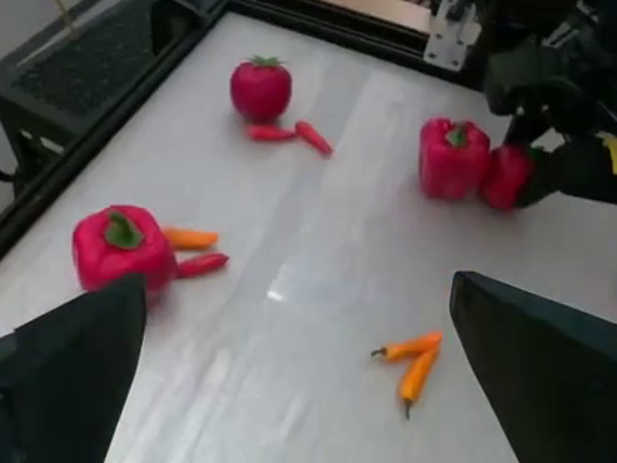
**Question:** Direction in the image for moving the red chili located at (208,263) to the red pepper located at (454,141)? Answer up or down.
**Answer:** up

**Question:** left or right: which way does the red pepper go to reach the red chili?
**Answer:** left

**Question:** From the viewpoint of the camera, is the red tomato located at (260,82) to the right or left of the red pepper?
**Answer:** left

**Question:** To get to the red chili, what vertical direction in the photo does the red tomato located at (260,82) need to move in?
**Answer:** down

